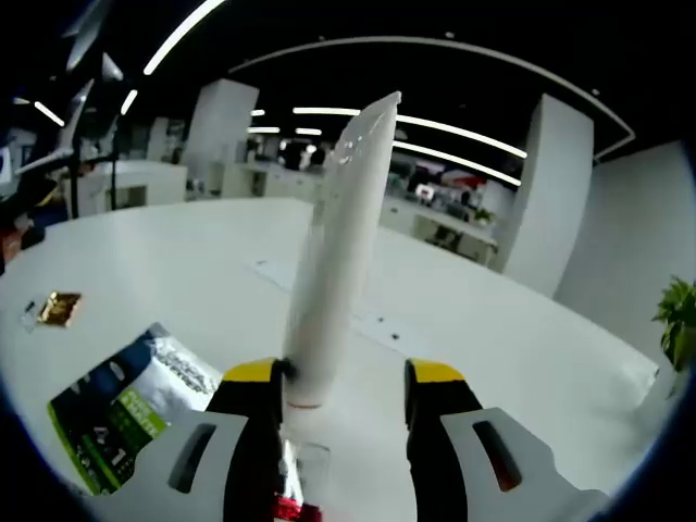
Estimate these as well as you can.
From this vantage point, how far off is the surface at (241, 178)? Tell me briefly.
3.22 m, roughly.
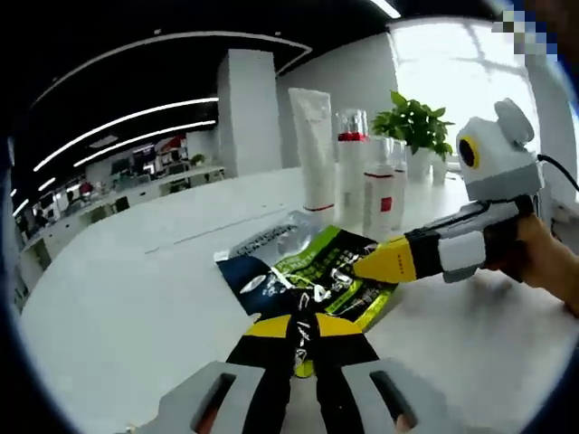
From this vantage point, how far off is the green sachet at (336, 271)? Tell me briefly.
0.14 m, roughly.
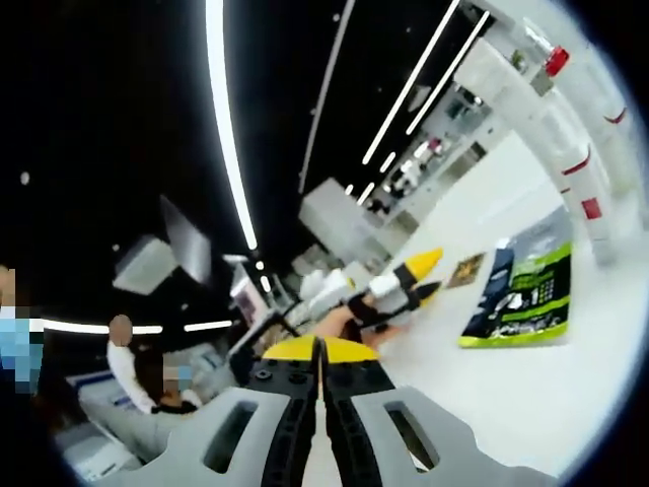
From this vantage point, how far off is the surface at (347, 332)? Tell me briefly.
0.24 m, roughly.
